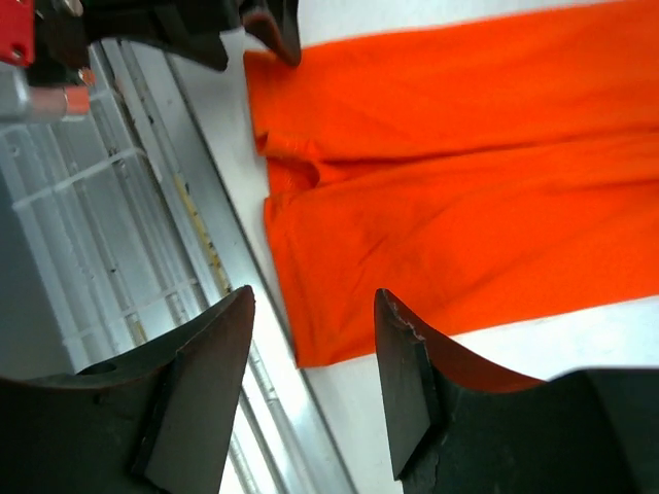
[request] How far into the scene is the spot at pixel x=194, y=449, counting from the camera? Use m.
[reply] 0.084 m
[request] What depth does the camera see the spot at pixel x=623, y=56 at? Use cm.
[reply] 28.2 cm
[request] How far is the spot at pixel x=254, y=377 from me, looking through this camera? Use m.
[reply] 0.265 m
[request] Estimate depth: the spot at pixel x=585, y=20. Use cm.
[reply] 28.5 cm
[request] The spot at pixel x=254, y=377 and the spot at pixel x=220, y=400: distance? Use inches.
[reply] 6.6 in
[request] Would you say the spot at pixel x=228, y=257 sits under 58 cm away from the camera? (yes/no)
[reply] Yes
